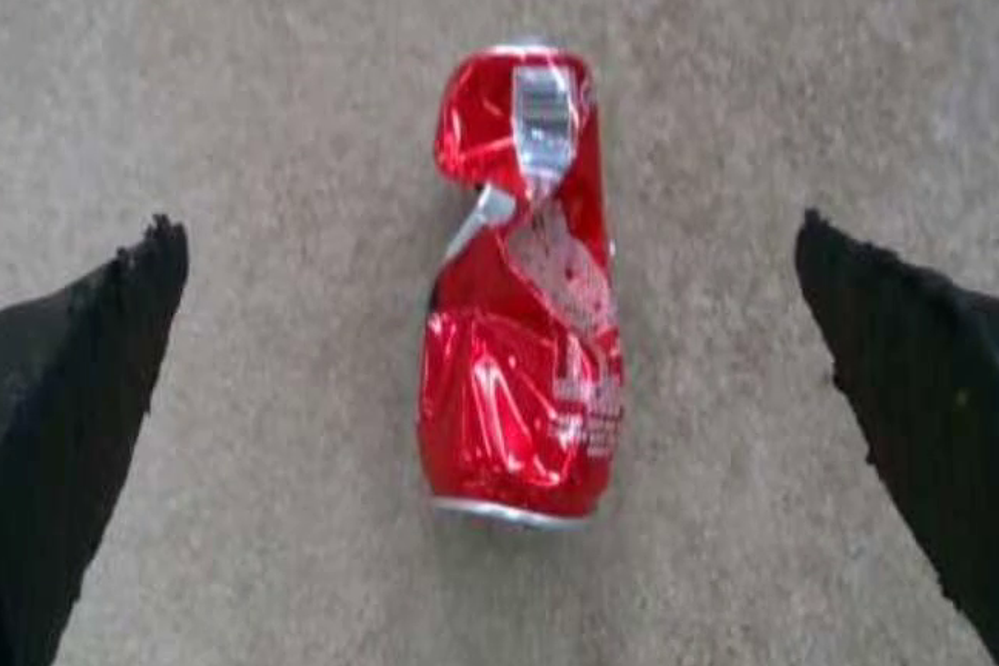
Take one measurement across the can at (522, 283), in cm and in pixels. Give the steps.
Real size ≈ 5.7 cm
Edge pixels: (433, 279), (612, 288)
Apparent size = sqrt((612 - 433)^2 + (288 - 279)^2) = 179 px
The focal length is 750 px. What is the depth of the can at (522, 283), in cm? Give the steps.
Depth = focal length * real size / apparent size = 750 * 5.7 / 179 = 23.9 cm
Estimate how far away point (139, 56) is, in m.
0.315
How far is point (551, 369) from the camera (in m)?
0.217
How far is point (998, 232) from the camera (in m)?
0.295
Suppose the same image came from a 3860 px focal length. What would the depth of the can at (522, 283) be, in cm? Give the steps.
Depth = focal length * real size / apparent size = 3860 * 5.7 / 179 = 122.9 cm
